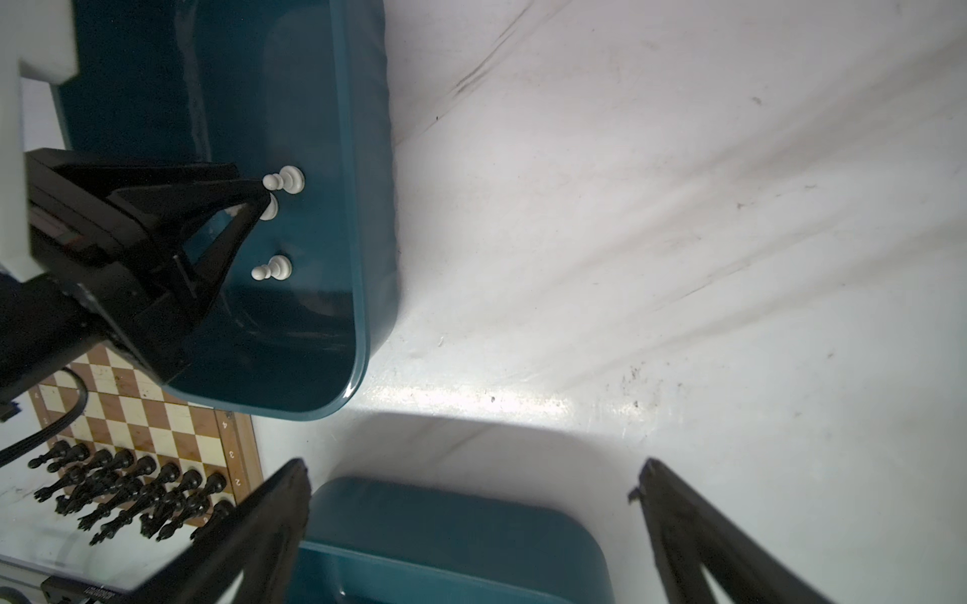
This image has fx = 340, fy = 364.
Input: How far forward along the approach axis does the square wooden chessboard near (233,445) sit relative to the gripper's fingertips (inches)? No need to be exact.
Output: 5
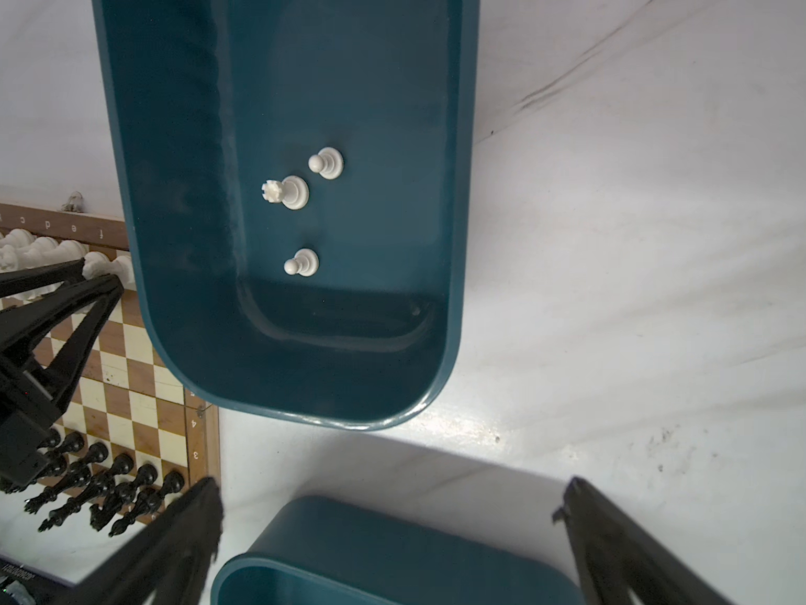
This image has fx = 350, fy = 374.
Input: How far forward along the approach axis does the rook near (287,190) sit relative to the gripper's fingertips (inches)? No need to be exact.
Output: 6
